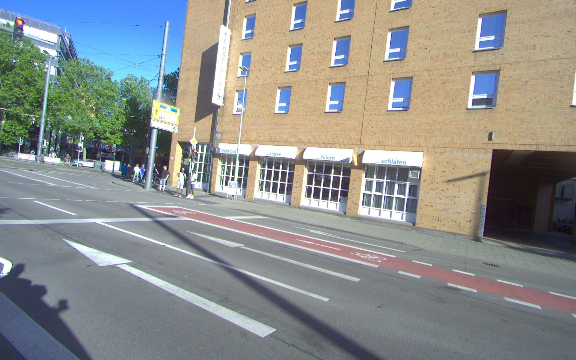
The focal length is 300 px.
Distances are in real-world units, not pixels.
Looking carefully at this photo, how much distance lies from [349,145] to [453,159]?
557 cm

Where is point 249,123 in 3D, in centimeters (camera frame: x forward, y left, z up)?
(2180, 297, 458)

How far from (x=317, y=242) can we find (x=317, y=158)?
970 cm

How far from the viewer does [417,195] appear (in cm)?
1578

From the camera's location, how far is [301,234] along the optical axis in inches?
418

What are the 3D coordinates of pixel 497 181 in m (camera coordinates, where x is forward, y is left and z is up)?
(27.52, -19.36, 0.55)

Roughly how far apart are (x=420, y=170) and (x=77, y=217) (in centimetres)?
1504

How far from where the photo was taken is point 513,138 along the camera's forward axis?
1365 cm

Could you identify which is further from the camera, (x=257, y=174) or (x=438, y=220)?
(x=257, y=174)

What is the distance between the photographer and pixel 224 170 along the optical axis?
23.7 m

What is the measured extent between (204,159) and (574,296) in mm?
22838

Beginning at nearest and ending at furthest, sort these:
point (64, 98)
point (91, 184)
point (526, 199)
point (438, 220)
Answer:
point (438, 220), point (91, 184), point (526, 199), point (64, 98)

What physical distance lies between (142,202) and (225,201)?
638cm

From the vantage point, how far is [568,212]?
2939cm

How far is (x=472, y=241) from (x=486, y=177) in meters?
3.01

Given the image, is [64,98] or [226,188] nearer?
[226,188]

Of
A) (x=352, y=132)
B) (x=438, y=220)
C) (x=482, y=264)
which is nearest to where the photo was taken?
(x=482, y=264)

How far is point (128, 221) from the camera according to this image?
8389 mm

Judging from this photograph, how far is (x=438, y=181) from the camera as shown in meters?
15.1

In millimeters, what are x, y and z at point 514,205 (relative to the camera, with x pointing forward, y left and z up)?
(24379, -18511, -1392)

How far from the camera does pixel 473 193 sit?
14.3 meters

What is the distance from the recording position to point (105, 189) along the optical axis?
58.5ft
